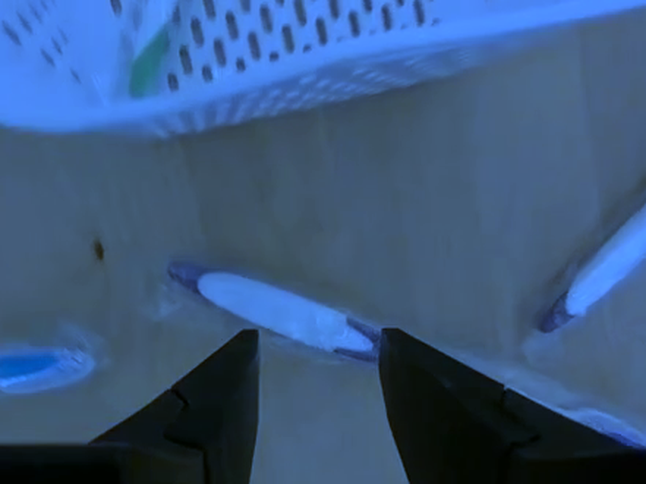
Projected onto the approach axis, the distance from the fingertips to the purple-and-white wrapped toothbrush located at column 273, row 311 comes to 1.7 inches.
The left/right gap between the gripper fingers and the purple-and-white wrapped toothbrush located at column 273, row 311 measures 0.4 inches left.
